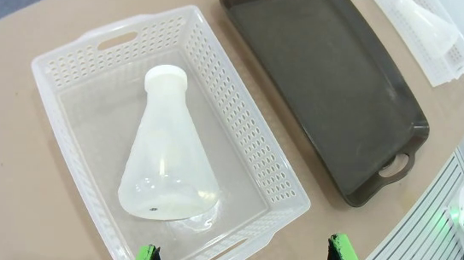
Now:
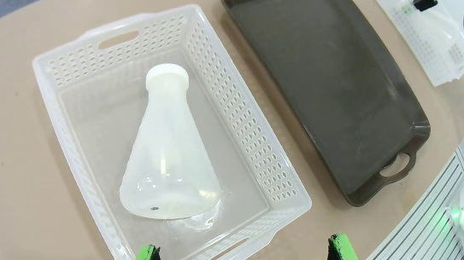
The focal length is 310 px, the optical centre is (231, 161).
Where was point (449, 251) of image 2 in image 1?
[449, 250]
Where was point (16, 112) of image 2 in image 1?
[15, 113]
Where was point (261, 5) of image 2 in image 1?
[260, 6]
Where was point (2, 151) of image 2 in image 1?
[2, 152]
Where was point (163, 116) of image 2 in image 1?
[162, 117]
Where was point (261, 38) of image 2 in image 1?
[260, 39]
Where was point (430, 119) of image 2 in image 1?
[429, 120]
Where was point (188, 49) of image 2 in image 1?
[187, 50]
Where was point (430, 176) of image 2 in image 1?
[429, 176]
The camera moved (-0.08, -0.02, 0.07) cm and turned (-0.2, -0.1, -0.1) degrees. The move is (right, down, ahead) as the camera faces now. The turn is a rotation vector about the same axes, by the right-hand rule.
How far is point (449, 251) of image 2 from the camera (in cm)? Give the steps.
Same point in image 1: (449, 250)
Lens distortion: too large to triangulate
Depth ~ 70.8 cm
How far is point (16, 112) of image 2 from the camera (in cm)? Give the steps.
Same point in image 1: (15, 113)
Lens distortion: too large to triangulate
Depth ~ 32.8 cm
